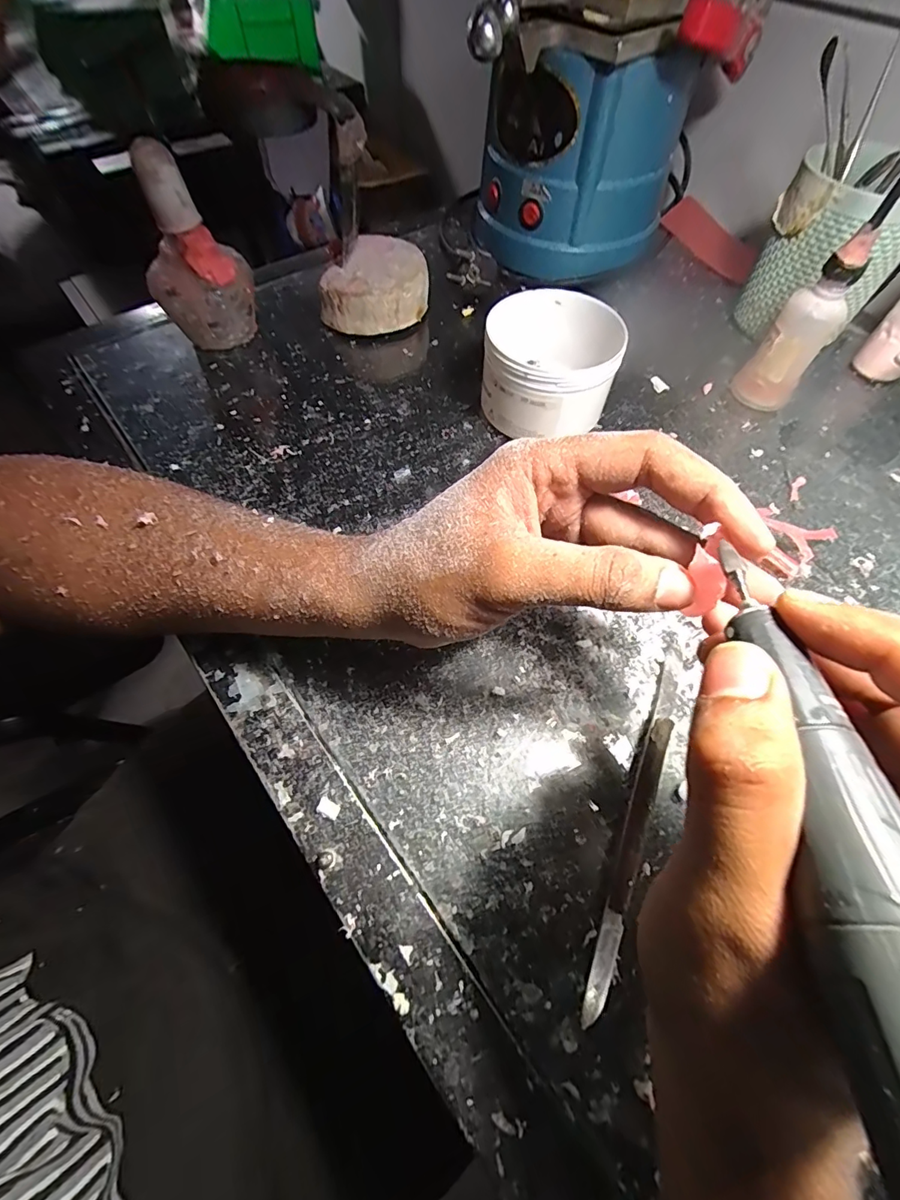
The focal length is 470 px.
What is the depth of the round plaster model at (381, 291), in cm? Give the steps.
Edge pixels: (319, 285), (429, 285)
Real size ~ 9.4 cm
Apparent size = 429 - 319 = 110 px
Depth = focal length * real size / apparent size = 470 * 9.4 / 110 = 40.2 cm
